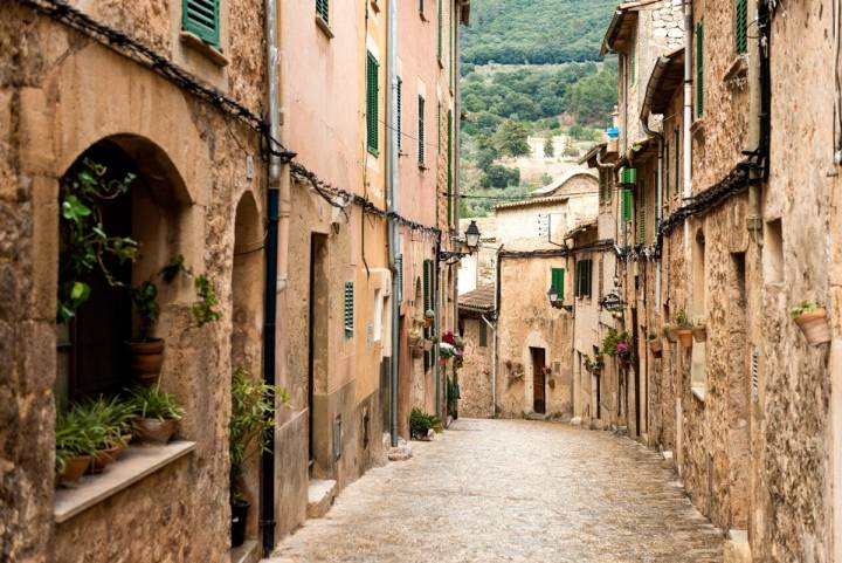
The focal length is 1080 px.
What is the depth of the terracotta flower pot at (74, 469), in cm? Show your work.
Edges: (83, 455), (62, 486)
Actual span ≈ 18.3 cm
Apparent span = √((83 - 62)² + (486 - 455)²) = 37 px
Distance = focal length · actual span / apparent span = 1080 · 18.3 / 37 = 534.2 cm
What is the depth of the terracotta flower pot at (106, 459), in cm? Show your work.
Edges: (89, 472), (121, 447)
Actual span ≈ 21.4 cm
Apparent span = √((121 - 89)² + (472 - 447)²) = 41 px
Distance = focal length · actual span / apparent span = 1080 · 21.4 / 41 = 563.7 cm
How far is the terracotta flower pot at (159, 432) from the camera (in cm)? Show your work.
Edges: (134, 427), (177, 429)
Actual span ≈ 26.2 cm
Apparent span = √((177 - 134)² + (429 - 427)²) = 43 px
Distance = focal length · actual span / apparent span = 1080 · 26.2 / 43 = 658.0 cm
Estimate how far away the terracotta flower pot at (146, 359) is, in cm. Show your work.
Edges: (147, 338), (147, 386)
Actual span ≈ 30.5 cm
Apparent span = 386 - 338 = 48 px
Distance = focal length · actual span / apparent span = 1080 · 30.5 / 48 = 686.2 cm
